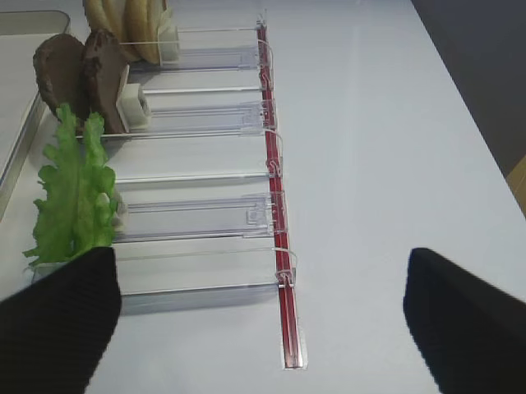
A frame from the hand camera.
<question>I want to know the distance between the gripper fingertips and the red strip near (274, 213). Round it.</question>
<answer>9 in</answer>
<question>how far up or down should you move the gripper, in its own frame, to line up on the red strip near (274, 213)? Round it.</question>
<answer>3 in down</answer>
